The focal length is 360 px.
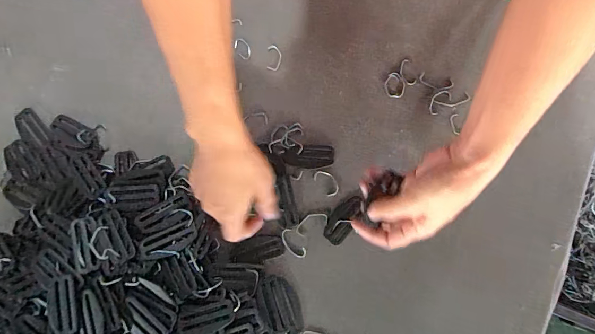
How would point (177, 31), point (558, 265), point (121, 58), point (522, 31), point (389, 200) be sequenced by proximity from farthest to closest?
point (121, 58), point (558, 265), point (389, 200), point (177, 31), point (522, 31)

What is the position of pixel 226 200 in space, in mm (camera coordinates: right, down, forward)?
(-63, 30, 340)

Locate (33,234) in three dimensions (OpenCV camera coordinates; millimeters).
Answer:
(-285, 72, 438)

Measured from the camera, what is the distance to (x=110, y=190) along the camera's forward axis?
43.3 cm

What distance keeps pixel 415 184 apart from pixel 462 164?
4.2 cm

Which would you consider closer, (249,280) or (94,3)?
(249,280)

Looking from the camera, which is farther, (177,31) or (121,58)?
(121,58)

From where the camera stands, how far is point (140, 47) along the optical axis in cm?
46.1

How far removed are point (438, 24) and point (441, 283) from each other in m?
0.315

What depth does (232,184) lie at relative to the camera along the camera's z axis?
33.5cm

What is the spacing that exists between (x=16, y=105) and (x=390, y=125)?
45.7 centimetres

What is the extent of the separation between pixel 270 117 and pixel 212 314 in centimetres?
22.2

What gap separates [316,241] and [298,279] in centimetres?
4.6

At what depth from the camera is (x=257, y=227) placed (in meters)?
0.399

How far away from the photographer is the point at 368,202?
0.344 metres

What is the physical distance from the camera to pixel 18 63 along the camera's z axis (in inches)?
19.36

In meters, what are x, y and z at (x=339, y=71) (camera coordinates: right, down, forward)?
(0.055, -0.119, 0.434)

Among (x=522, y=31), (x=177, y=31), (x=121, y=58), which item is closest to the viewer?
(x=522, y=31)

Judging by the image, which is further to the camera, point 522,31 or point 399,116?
point 399,116

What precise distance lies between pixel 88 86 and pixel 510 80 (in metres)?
0.477

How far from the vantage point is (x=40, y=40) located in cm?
49.3

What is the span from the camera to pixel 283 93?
436 mm

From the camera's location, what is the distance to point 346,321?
1.326 feet
